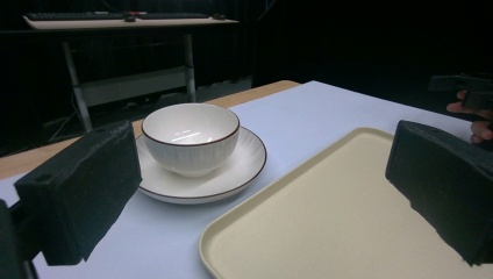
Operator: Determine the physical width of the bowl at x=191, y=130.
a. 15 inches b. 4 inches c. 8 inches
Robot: b
